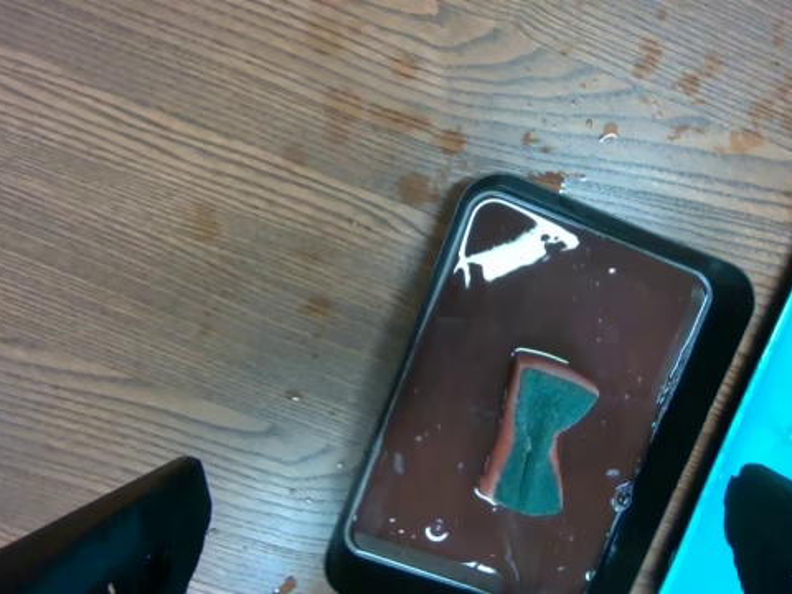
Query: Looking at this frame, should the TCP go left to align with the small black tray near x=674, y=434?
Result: No.
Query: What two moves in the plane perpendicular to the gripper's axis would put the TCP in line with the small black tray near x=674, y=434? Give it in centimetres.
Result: 13.4 right, 16.2 down
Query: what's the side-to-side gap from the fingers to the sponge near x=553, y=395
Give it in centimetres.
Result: 5.2 right
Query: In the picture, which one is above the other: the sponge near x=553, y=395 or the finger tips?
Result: The sponge near x=553, y=395.
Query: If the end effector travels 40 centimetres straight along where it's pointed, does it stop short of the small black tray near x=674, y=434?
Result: No.
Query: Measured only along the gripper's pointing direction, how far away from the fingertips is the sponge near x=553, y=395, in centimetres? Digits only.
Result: 19.7
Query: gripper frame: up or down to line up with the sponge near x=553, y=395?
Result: down
